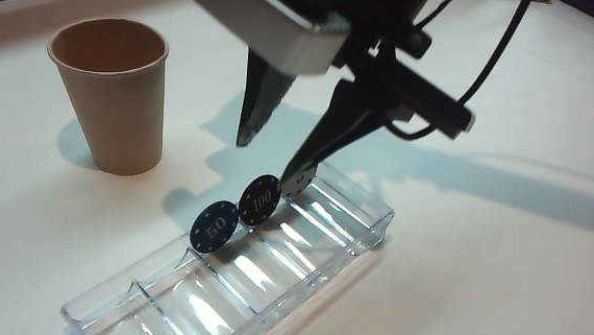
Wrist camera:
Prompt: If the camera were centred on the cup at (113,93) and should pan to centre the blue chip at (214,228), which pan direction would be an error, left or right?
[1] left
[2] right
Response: [1] left

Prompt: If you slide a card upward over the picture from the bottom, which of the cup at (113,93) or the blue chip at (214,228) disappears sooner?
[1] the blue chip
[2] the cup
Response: [1] the blue chip

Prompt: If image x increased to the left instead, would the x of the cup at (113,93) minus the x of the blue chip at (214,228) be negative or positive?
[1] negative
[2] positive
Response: [2] positive

